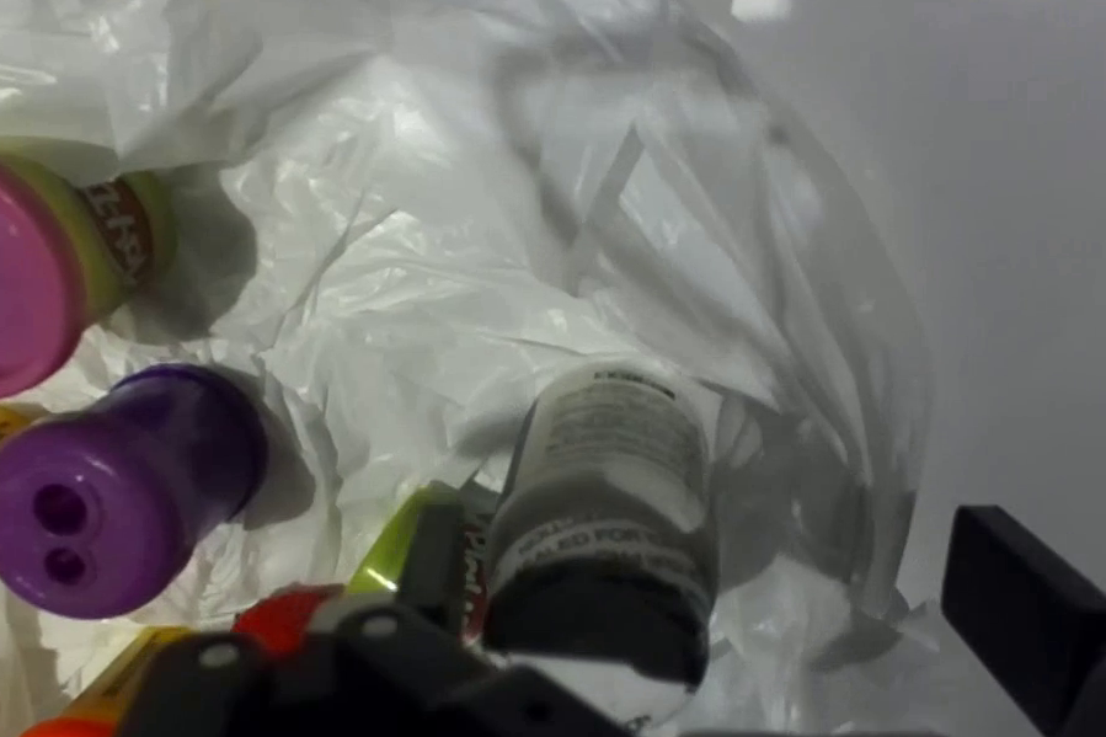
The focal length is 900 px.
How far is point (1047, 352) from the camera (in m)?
0.210
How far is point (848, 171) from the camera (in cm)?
19.8
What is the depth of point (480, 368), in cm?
22.4
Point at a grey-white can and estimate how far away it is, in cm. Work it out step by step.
Location: (608, 468)
Opposite edges: (489, 541), (714, 547)
Size in the image = √((714 − 489)² + (547 − 541)²) = 225 px
True size ≈ 4.1 cm
Distance from the camera = focal length × true size ÷ size in the image = 900 × 4.1 ÷ 225 = 16.4 cm
